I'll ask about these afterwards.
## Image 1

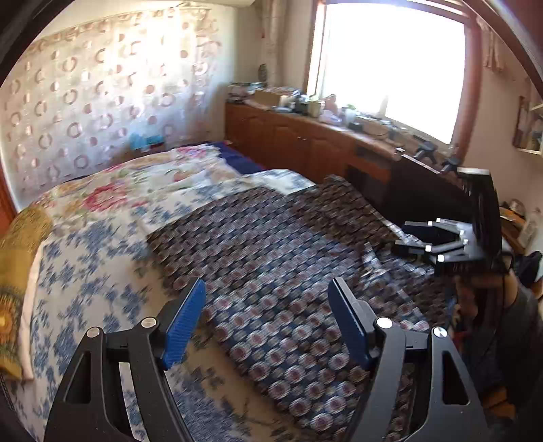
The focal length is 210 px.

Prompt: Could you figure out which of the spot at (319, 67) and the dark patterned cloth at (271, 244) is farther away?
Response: spot at (319, 67)

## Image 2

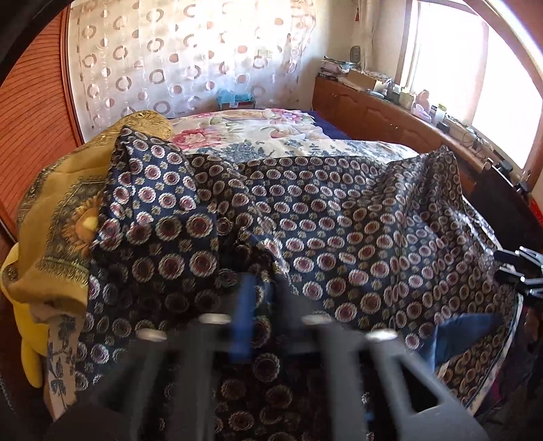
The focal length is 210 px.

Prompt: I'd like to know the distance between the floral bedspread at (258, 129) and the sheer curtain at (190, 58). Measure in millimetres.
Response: 1116

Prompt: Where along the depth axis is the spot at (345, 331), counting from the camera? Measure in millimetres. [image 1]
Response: 80

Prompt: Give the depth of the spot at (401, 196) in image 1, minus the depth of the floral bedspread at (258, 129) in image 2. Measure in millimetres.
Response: -339

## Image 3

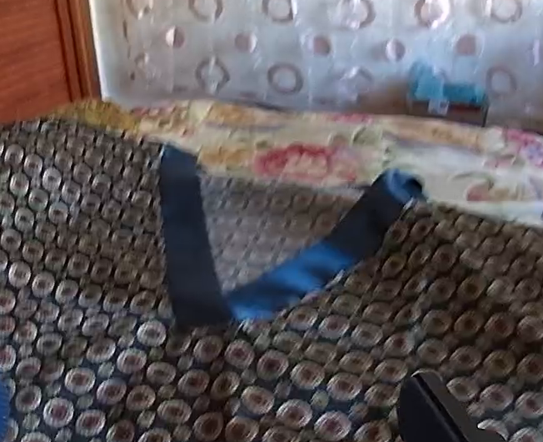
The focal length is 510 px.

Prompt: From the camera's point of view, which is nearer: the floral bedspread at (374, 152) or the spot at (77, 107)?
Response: spot at (77, 107)

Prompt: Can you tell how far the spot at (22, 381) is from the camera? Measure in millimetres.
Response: 254

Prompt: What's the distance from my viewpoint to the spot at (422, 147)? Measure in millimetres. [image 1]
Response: 989

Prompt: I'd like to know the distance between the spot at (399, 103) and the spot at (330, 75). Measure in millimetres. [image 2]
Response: 742

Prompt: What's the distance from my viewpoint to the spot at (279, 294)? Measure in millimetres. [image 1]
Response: 210

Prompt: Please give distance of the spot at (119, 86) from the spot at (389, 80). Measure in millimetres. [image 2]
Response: 2344

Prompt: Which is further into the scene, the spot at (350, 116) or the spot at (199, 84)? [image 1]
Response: spot at (199, 84)

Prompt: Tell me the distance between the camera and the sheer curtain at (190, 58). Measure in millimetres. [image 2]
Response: 1244

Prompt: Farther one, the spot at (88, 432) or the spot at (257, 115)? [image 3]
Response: spot at (257, 115)

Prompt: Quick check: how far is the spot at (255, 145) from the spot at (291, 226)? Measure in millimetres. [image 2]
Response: 163

